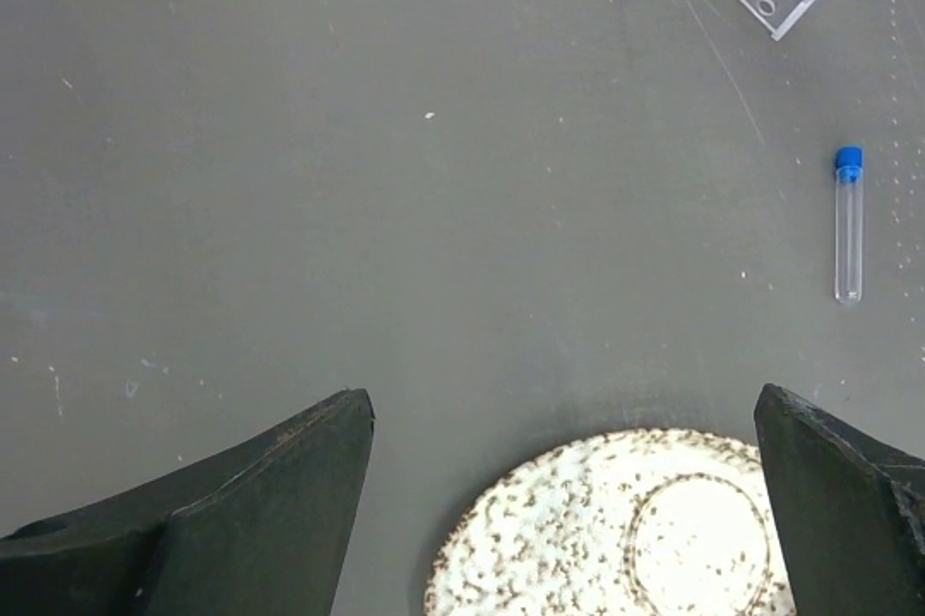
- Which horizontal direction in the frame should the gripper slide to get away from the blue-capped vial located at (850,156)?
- Left.
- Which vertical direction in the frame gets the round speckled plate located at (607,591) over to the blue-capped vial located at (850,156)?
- Up.
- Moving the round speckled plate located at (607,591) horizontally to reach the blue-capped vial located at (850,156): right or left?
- Right.
